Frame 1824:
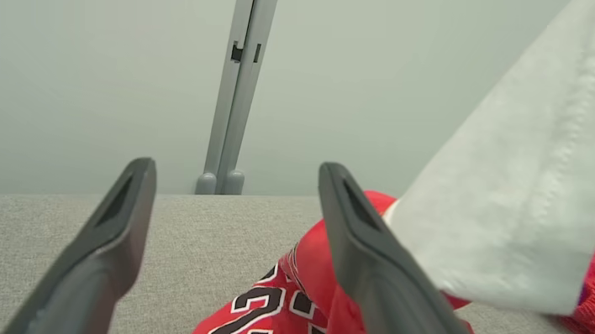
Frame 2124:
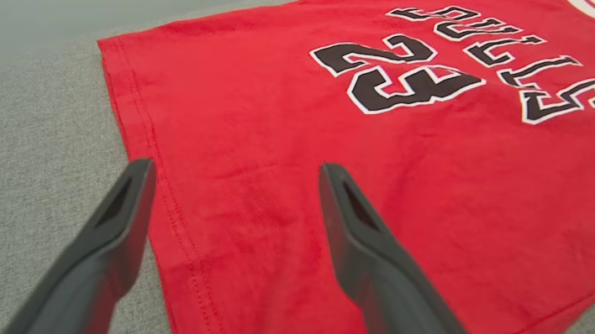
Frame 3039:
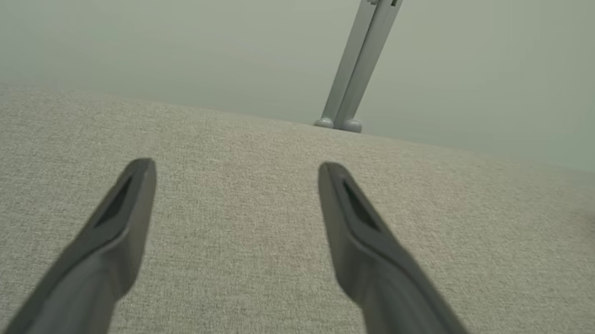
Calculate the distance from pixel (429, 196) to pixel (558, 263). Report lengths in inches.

4.1 inches

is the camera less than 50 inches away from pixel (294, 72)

yes

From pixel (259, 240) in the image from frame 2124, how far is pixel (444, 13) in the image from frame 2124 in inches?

9.7 inches

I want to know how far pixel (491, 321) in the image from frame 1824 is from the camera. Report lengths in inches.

14.9 inches

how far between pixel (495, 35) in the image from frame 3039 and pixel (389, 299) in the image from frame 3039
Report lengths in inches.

31.4 inches

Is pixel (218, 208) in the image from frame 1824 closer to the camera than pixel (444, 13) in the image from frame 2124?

no

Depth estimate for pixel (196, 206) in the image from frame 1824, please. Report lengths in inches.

16.1 inches

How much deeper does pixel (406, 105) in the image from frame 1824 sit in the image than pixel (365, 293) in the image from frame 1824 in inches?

32.0 inches

